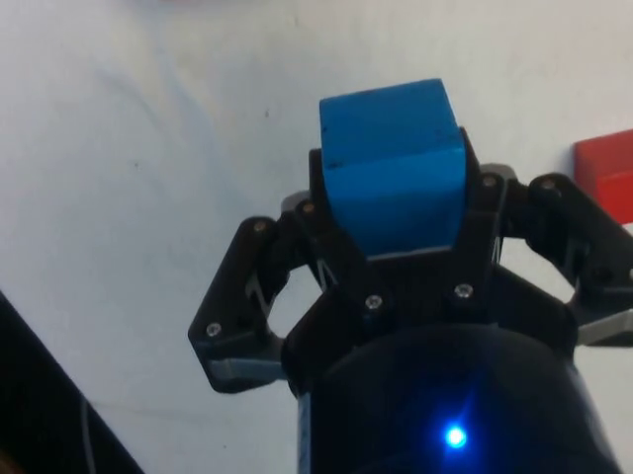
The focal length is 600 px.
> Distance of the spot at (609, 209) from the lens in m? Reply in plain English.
0.437m.
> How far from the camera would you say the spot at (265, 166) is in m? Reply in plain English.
Roughly 0.469m.
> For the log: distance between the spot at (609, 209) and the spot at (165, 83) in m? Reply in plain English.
Somewhere around 0.329m.
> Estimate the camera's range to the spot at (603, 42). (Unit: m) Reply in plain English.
0.406m or so.
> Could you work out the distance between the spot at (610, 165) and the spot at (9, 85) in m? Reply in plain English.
That's roughly 0.426m.
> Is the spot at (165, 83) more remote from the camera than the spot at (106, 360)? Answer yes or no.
No
